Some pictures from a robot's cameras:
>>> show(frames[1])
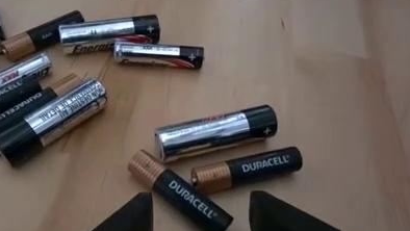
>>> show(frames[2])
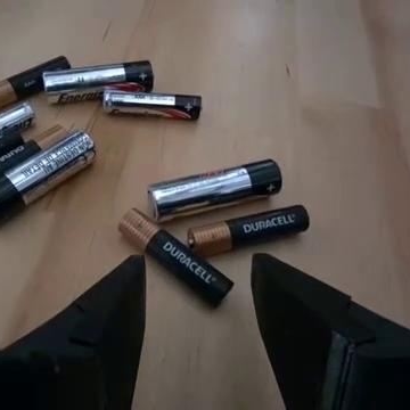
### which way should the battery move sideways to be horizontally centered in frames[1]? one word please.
Right.

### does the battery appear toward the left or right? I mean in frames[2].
Left.

